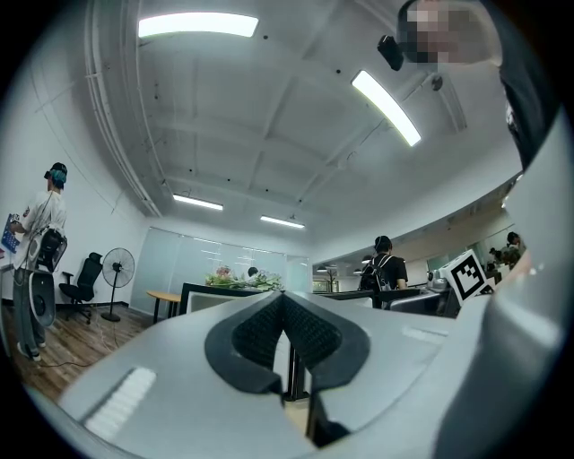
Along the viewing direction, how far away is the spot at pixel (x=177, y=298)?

2699mm

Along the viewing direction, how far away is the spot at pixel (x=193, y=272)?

3396mm

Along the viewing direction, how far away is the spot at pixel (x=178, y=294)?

3004mm

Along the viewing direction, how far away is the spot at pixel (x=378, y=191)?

3276mm

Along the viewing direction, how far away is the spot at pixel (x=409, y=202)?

2526mm

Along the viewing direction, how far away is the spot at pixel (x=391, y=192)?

2950mm

